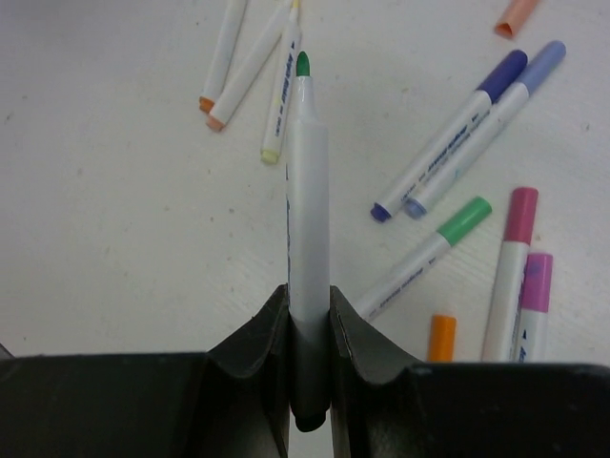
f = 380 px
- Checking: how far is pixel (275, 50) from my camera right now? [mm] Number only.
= 255
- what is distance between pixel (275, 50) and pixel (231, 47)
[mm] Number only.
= 33
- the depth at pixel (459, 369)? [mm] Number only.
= 34
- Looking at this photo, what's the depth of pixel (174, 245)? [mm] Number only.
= 259
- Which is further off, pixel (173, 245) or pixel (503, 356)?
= pixel (173, 245)
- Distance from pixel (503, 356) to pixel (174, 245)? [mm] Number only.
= 214
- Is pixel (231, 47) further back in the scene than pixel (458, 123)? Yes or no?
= Yes.
